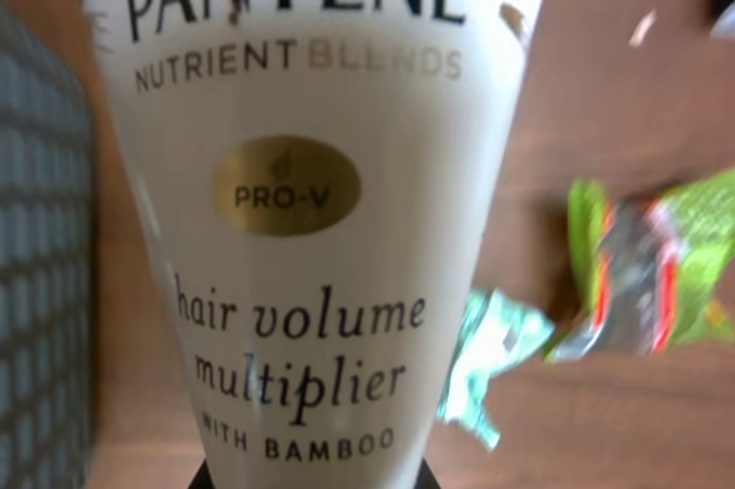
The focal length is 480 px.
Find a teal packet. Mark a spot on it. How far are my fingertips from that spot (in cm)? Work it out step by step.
Where the fingertips would meet: at (304, 438), depth ≈ 9.5 cm
Teal packet: at (506, 331), depth ≈ 35.3 cm
Ahead = object depth - fingertip depth = 35.3 - 9.5 = 25.8 cm
Right of the fingertips ≈ 14.5 cm
Down from the fingertips ≈ 1.2 cm
Distance = √(ahead² + right² + down²) = √(25.8² + 14.5² + 1.2²) = 29.6 cm
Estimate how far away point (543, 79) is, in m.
0.369
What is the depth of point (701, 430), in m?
0.404
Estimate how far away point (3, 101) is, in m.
0.236
